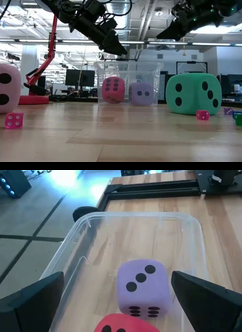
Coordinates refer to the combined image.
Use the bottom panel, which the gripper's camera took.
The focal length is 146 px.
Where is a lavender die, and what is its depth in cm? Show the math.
Location: (144, 284)
Edge pixels: (117, 292), (168, 287)
Size in pixels = sqrt((168 - 117)**2 + (292 - 287)**2) = 51 px
Actual size ~ 7.6 cm
Distance from the camera = focal length * actual size / size in pixels = 146 * 7.6 / 51 = 21.8 cm
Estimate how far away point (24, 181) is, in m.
3.08
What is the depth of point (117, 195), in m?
0.54
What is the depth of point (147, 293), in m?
0.21
